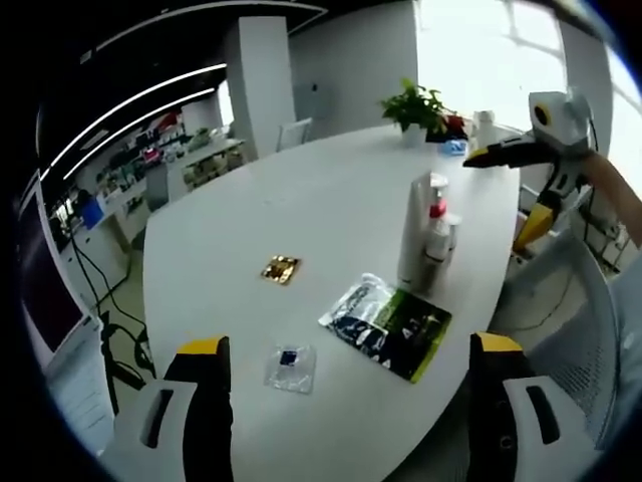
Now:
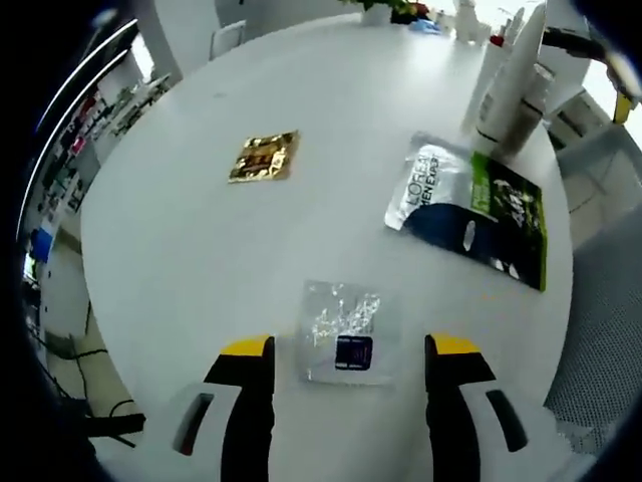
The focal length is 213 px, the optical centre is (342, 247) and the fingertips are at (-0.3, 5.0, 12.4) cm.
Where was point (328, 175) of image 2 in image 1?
[306, 290]
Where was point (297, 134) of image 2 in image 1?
[301, 261]
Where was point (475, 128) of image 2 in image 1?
[399, 273]
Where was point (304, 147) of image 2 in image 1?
[302, 270]
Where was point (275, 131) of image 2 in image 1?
[292, 254]
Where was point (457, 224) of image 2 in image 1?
[359, 330]
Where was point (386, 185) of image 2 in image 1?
[331, 301]
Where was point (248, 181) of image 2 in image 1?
[268, 280]
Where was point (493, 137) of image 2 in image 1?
[406, 279]
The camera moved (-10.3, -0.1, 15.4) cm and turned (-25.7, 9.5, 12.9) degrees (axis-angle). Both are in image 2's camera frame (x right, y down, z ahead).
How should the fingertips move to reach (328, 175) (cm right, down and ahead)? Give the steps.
In image 1: (306, 290)
Lens distortion: small
Without the rotation = (306, 290) rotated by (25.7, -9.5, -12.9) degrees = (268, 205)
Disparity in x = 268 − 328 = -60 px
Pixels from centre = 268 − 342 = -74 px
Depth = (focal length × move right − pixels from centre × move ahead) ÷ disparity = (213 × (-10.3) − (-74) × 15.4) ÷ (-60) = (-2193.9 − (-1139.6)) ÷ (-60) = -1054.3 ÷ (-60) = 17.6 cm
Right of the camera ≈ -1.2 cm
Down from the camera ≈ -6.2 cm
Offset = (right, down, depth) − fingertips = (-1.2, -6.2, 17.6) − (-0.3, 5.0, 12.4) = (-0.9, -11.2, 5.2) cm
Is that point where the fingertips would close? no
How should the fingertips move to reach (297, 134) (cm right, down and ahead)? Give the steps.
In image 1: (301, 261)
Lens distortion: too large to triangulate
Depth ≈ 19.6 cm
Right of the camera ≈ -4.7 cm
Down from the camera ≈ -11.8 cm
Offset = (right, down, depth) − fingertips = (-4.7, -11.8, 19.6) − (-0.3, 5.0, 12.4) = (-4.4, -16.8, 7.2) cm
Is that point where the fingertips would close? no
